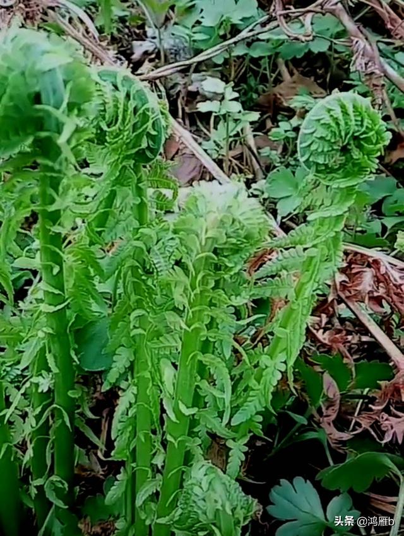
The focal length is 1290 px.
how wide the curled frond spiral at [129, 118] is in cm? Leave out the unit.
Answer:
2.7
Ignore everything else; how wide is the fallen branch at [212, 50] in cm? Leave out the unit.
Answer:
0.6
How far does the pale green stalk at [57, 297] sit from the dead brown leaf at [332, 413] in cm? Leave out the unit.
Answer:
17.7
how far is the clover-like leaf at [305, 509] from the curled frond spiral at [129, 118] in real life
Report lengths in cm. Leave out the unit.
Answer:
22.9
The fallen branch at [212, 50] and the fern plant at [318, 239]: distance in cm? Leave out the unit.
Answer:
31.9
